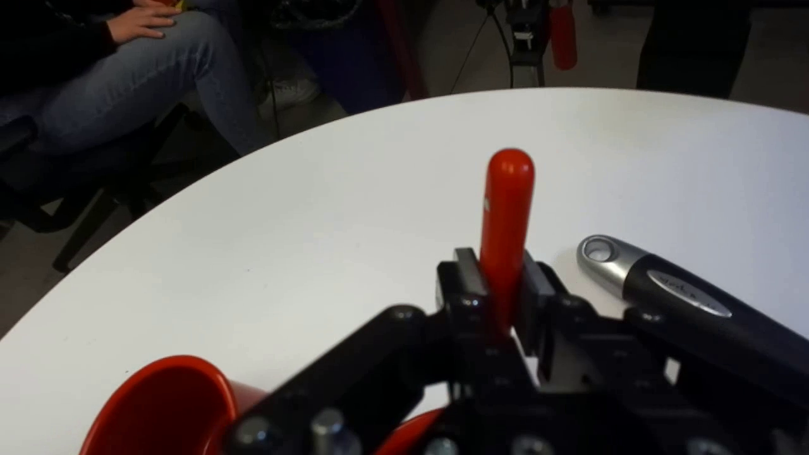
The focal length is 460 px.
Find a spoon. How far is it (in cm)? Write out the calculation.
Location: (508, 190)
Edges: (481, 236), (525, 241)
Apparent size = sqrt((525 - 481)^2 + (241 - 236)^2) = 44 px
True size: about 1.3 cm
Depth = focal length * true size / apparent size = 460 * 1.3 / 44 = 13.6 cm
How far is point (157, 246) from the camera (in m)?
0.406
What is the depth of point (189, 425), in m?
0.265
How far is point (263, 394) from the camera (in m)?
0.257
